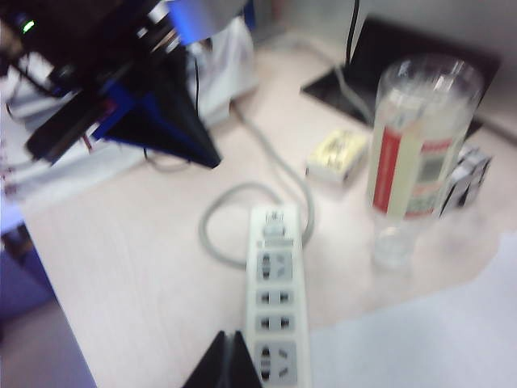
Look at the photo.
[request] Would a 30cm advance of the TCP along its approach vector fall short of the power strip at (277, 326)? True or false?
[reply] False
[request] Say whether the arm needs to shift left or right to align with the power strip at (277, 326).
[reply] right
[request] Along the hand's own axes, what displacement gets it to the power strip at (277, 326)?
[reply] Right by 1.8cm, then down by 18.3cm, then forward by 14.9cm
